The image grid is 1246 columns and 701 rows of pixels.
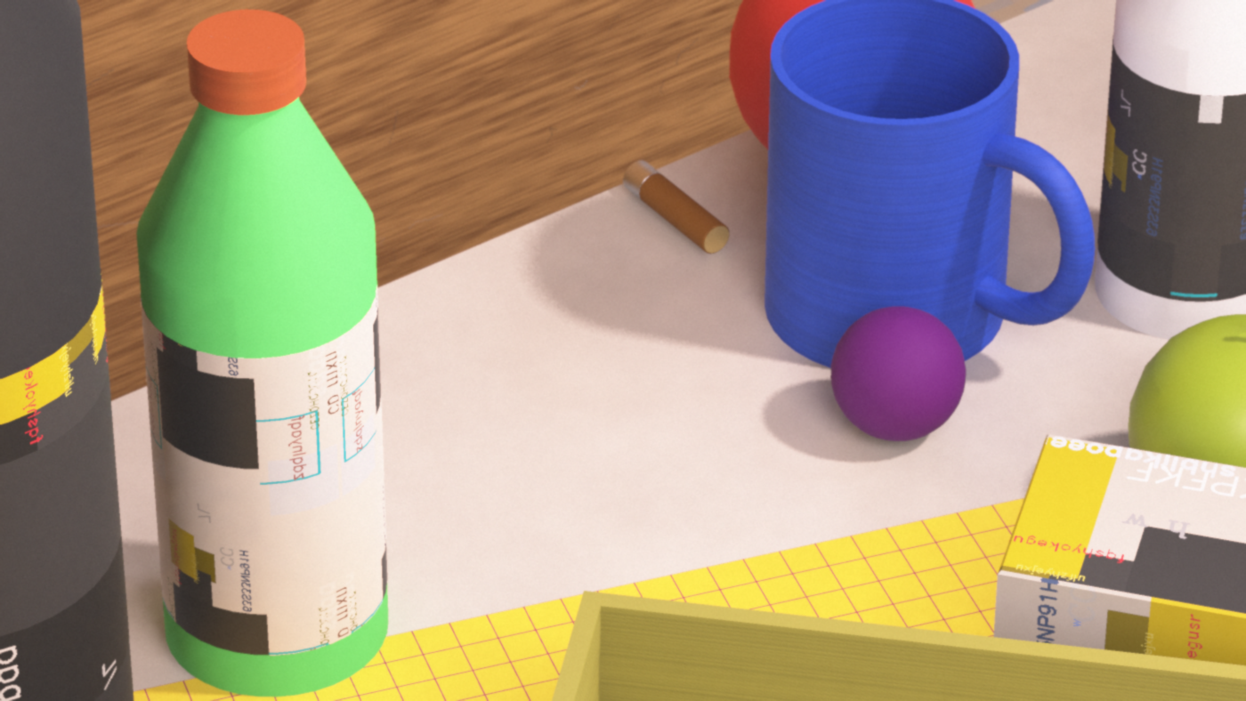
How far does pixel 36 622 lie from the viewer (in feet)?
3.906

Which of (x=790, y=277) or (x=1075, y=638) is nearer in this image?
(x=1075, y=638)

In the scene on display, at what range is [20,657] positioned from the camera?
1194 mm

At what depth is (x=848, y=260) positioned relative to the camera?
1383 mm

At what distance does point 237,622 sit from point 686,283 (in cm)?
23.5

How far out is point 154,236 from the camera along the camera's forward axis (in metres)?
1.216

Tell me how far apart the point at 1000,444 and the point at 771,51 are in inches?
5.31

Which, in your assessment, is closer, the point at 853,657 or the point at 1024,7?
the point at 853,657

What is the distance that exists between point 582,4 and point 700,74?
8.0cm

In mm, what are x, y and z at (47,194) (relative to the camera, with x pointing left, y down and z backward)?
(139, -38, -1126)

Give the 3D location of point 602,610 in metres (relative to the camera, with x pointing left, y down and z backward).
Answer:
(0.005, 0.068, -1.214)

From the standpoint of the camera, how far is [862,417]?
4.472 ft

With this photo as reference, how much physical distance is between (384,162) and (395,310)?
33.3 cm

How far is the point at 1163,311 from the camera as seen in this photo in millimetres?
1416

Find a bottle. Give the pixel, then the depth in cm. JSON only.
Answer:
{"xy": [263, 379], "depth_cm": 122.0}

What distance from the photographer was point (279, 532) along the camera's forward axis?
4.104 feet

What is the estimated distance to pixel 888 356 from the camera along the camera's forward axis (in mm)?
1355

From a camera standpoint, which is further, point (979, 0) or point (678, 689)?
point (979, 0)

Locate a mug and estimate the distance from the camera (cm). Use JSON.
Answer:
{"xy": [904, 179], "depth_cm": 136.3}
